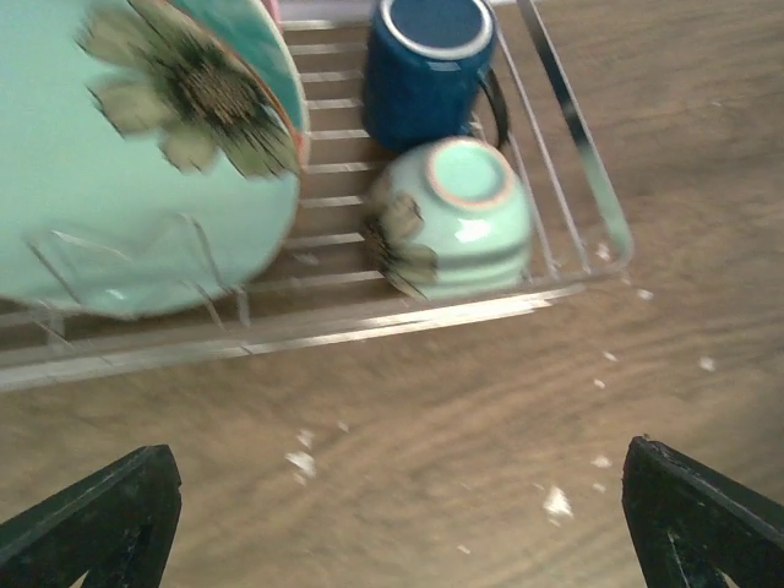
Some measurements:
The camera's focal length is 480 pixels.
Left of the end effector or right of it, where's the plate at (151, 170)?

left

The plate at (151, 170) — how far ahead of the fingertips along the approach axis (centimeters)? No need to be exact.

~16 centimeters

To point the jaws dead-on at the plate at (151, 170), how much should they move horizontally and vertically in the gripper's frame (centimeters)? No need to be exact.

12 centimeters to the left, 3 centimeters up

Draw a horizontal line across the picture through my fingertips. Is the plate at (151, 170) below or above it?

above

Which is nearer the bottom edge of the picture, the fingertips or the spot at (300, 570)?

the spot at (300, 570)

